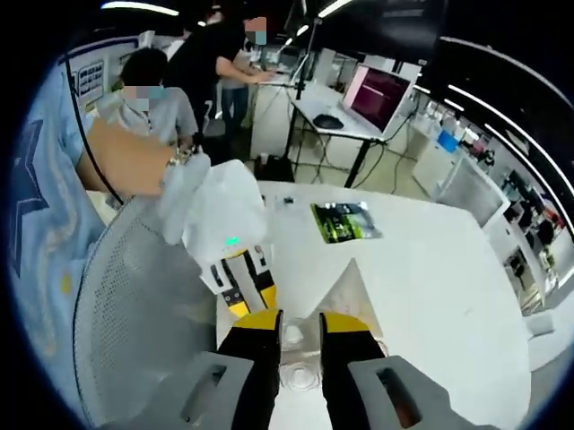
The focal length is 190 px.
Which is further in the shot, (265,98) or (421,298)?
(265,98)

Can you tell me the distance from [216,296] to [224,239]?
19.7 centimetres

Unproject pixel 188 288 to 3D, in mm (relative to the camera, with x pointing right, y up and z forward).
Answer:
(-175, -103, 253)

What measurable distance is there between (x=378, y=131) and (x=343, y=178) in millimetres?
1520

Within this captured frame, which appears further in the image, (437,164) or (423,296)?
(437,164)

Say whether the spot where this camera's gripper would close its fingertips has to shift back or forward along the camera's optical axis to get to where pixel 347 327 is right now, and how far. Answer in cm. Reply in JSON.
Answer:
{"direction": "back", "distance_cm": 4.2}

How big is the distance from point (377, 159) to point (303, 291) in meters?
2.90

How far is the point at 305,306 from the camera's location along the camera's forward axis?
282mm

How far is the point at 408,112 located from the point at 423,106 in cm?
105.0

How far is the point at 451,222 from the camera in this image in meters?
0.59

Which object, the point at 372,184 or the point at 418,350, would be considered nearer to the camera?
the point at 418,350

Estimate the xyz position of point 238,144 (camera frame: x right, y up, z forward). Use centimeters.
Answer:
(-68.0, 89.5, 192.8)

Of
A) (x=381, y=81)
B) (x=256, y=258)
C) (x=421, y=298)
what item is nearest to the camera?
(x=256, y=258)

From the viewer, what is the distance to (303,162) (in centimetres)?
202.6

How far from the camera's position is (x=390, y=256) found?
1.296 feet

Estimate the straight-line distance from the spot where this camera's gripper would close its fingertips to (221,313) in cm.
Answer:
18.9

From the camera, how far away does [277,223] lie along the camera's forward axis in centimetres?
38.9

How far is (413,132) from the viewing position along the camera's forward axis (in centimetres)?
265.8

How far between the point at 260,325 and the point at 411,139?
12.270ft

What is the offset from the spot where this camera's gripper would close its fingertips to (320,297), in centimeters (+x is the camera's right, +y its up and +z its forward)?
(2.5, -6.7, 17.0)

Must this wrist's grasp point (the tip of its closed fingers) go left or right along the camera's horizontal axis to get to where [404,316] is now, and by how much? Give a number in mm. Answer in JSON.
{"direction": "right", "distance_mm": 193}

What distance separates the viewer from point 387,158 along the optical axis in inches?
114.22

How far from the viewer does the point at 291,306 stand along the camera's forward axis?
10.97 inches

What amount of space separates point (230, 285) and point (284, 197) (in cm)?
28.9

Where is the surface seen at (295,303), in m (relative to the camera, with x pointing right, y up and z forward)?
(-0.005, -0.126, 0.283)

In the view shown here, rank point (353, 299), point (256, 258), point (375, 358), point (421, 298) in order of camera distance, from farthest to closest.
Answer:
point (421, 298)
point (256, 258)
point (353, 299)
point (375, 358)

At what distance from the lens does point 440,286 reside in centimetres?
36.3
